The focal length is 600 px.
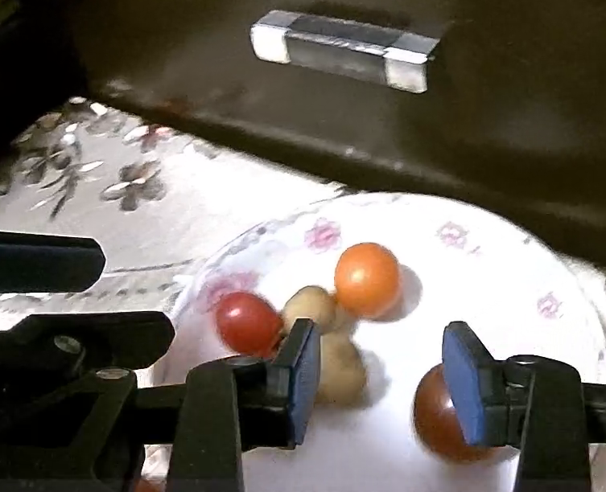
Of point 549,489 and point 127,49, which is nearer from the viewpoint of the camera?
point 549,489

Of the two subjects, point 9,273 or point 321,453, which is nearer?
point 9,273

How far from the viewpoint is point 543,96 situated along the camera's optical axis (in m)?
0.236

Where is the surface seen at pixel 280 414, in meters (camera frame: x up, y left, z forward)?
(-0.028, 0.004, 0.098)

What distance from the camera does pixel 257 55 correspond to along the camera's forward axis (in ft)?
1.008

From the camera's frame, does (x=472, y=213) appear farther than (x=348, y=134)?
No

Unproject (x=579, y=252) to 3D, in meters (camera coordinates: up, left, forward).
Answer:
(-0.005, -0.140, 0.282)

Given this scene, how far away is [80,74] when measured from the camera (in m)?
0.407

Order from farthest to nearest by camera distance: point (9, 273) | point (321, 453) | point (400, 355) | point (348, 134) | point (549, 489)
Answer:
point (348, 134) → point (400, 355) → point (321, 453) → point (9, 273) → point (549, 489)

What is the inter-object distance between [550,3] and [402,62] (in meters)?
0.067

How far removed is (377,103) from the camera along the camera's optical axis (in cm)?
28.7

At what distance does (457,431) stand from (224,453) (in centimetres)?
14.4

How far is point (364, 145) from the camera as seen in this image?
31.2cm

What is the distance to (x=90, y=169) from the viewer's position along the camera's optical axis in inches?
14.52

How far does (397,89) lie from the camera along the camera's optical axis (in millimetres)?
276

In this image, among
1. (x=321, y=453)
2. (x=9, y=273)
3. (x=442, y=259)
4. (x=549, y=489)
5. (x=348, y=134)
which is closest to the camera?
(x=549, y=489)

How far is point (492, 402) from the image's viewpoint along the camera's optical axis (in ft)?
0.311

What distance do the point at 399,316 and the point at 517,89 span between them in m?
0.114

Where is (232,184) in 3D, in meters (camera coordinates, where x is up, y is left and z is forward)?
(0.035, 0.040, 0.340)

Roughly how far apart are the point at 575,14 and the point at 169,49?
0.234 m

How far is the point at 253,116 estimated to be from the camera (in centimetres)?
34.1

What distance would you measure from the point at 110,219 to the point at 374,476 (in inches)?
8.27

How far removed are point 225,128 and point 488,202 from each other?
0.547 ft
